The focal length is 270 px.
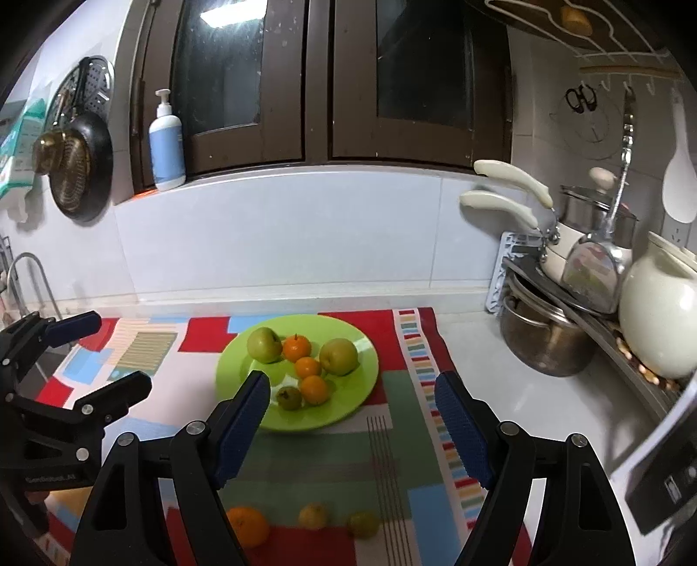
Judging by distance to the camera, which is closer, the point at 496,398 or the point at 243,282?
the point at 496,398

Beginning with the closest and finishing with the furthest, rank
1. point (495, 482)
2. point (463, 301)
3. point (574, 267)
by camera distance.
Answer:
point (495, 482), point (574, 267), point (463, 301)

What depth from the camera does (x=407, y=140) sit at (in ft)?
1.322

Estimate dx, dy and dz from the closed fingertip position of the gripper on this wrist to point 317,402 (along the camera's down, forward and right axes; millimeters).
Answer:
(82, 161, -42)

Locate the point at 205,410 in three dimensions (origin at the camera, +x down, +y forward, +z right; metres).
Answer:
(0.142, 0.284, -0.187)

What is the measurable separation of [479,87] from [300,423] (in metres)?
0.623

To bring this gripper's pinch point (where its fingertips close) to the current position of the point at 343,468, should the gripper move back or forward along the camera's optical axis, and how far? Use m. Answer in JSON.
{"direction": "forward", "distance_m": 0.105}

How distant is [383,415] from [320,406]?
7.5 cm

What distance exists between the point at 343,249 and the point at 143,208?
1.226 ft

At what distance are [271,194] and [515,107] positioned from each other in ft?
1.622

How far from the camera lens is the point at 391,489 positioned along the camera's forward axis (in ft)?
0.696

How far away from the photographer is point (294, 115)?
36.7 cm

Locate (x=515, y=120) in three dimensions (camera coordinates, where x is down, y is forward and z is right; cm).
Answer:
(-35.2, 36.8, 32.1)

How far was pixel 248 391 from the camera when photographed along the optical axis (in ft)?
0.313

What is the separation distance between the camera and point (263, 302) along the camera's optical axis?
17.58 inches

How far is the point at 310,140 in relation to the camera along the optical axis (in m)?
0.393

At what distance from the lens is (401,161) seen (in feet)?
1.391

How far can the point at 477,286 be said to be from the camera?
1.592ft

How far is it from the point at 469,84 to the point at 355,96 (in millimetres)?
227

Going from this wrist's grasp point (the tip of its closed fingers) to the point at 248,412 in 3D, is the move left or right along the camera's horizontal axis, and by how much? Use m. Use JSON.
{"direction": "left", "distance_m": 0.040}

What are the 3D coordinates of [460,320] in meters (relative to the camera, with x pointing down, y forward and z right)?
(0.039, 0.468, 0.199)

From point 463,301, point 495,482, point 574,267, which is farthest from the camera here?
point 463,301

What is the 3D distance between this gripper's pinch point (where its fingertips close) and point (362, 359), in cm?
23.2

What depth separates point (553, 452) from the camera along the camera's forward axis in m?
0.053

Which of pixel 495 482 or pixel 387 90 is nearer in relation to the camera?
pixel 495 482

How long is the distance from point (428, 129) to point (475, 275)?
287mm

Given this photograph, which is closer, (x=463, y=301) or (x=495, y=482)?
(x=495, y=482)
